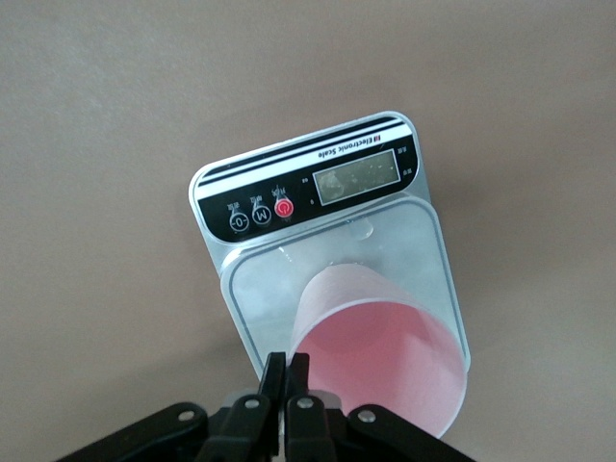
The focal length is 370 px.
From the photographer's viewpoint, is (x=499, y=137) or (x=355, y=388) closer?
(x=355, y=388)

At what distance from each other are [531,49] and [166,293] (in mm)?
303

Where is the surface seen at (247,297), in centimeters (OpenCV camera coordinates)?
(-4.0, 4.0, 23.5)

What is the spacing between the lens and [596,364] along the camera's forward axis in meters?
0.33

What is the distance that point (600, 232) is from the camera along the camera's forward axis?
30.0 centimetres

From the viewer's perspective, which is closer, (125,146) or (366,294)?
(366,294)

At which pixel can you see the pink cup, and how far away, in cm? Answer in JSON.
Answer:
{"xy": [385, 357], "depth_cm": 22.1}

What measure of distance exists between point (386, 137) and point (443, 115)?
0.186 feet

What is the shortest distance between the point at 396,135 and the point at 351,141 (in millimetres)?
28

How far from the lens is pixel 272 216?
9.07 inches

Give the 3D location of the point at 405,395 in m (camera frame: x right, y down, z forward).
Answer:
(0.049, 0.082, 0.191)

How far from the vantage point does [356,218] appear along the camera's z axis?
0.23m

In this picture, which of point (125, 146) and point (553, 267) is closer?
point (125, 146)

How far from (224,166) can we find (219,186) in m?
0.01

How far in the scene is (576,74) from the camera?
0.27 m

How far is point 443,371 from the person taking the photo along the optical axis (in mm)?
175

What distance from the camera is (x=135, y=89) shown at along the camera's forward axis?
0.731ft

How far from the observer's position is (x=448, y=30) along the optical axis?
24.4 cm
